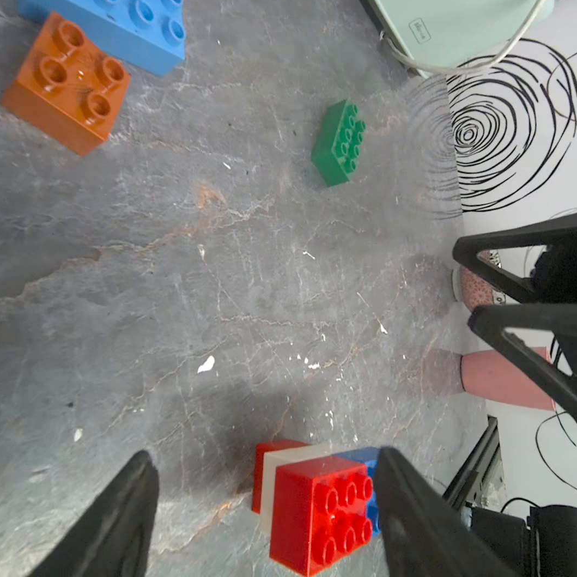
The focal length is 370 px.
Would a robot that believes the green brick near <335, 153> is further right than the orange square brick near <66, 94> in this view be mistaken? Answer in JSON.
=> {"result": "no"}
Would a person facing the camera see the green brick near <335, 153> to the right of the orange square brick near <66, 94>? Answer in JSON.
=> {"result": "no"}
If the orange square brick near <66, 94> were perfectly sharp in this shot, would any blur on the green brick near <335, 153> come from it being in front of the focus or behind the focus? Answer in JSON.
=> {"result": "behind the focus"}
